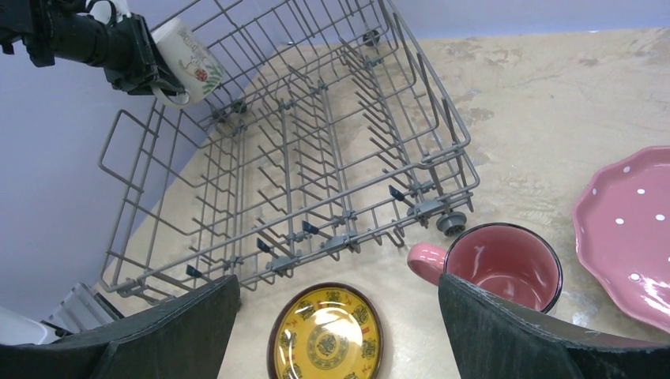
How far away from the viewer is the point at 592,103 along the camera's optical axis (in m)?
0.451

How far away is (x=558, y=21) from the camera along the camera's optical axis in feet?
1.756

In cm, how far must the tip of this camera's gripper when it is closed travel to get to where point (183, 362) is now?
6.8

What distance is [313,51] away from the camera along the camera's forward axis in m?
0.797

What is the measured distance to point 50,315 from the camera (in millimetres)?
654

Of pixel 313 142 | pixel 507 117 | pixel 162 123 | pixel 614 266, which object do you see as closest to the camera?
pixel 614 266

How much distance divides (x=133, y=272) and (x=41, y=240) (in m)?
0.164

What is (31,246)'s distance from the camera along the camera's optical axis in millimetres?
600

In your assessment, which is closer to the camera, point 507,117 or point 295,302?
point 295,302

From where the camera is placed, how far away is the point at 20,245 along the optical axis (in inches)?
23.18

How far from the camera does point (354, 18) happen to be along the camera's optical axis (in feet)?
2.309

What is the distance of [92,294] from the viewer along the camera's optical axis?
65.8 centimetres

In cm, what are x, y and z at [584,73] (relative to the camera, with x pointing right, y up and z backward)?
(34.5, 17.0, -48.0)

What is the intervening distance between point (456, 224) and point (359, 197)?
0.515ft

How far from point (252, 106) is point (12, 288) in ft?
1.792

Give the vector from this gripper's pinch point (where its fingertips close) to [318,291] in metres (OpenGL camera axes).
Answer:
(-0.028, -0.093, -0.305)

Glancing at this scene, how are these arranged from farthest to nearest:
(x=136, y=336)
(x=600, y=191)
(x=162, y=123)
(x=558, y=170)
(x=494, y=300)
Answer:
(x=162, y=123)
(x=558, y=170)
(x=600, y=191)
(x=494, y=300)
(x=136, y=336)

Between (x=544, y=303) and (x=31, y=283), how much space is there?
2.644 feet

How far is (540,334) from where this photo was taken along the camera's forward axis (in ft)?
0.240

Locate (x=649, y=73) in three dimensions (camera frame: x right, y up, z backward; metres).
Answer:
(0.401, 0.158, -0.441)

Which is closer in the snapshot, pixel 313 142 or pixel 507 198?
pixel 507 198

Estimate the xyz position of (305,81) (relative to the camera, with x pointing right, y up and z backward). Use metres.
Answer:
(-0.074, 0.233, -0.711)

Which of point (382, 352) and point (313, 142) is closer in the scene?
point (382, 352)

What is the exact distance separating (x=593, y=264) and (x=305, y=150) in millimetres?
461

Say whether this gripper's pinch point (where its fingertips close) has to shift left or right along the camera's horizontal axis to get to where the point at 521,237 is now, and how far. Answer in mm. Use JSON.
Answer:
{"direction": "right", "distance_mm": 155}

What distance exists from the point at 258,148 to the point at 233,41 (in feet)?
1.020

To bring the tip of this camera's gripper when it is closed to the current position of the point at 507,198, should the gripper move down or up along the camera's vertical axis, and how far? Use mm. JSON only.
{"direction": "up", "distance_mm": 30}
